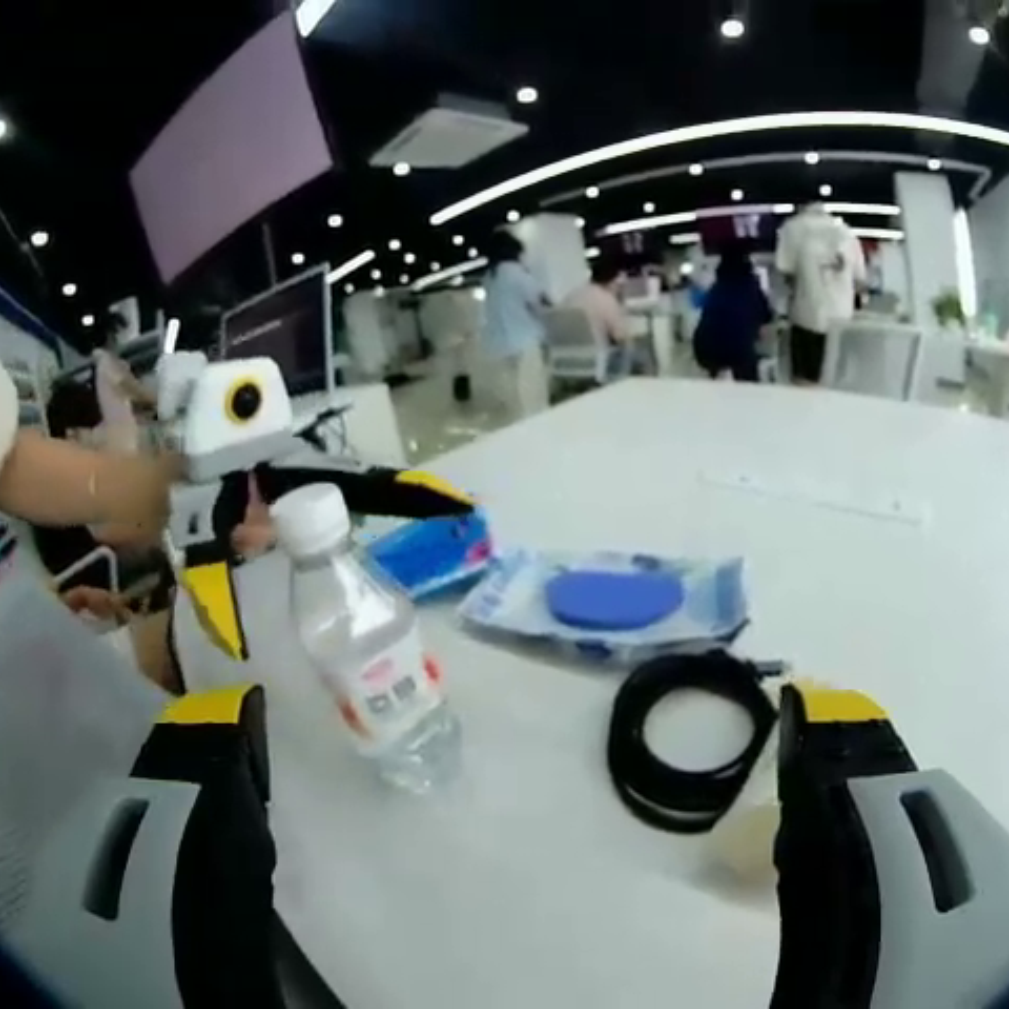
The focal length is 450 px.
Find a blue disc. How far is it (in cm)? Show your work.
Position in the image: (598, 600)
Opposite edges: (547, 600), (682, 600)
Size in pixels = 682 - 547 = 135 px
Real size ~ 10.3 cm
Distance from the camera = focal length * real size / size in pixels = 450 * 10.3 / 135 = 34.3 cm
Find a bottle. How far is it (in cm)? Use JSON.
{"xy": [354, 619], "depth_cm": 16.6}
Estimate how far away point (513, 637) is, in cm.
32.7
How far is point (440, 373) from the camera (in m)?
5.085
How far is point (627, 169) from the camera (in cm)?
411.7
